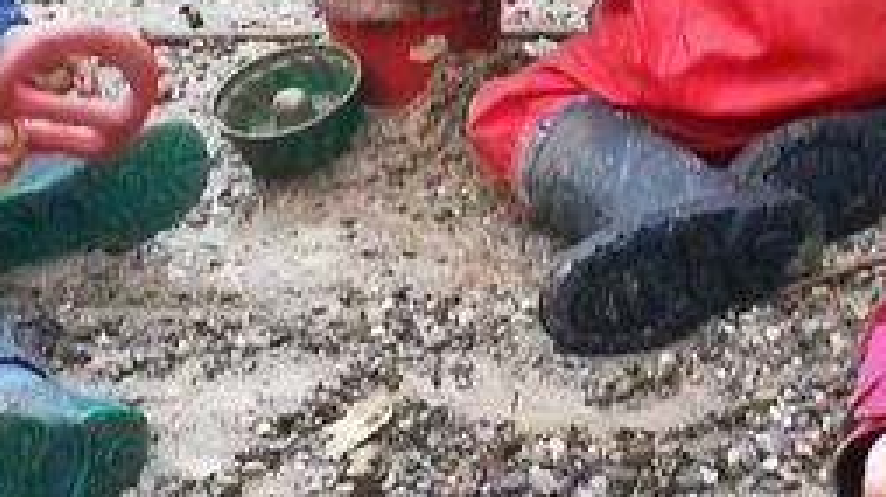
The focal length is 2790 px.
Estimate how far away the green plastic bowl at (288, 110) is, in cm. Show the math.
Edge pixels: (212, 108), (363, 108)
Actual size: about 19.2 cm
Apparent size = 363 - 212 = 151 px
Depth = focal length * actual size / apparent size = 2790 * 19.2 / 151 = 354.8 cm
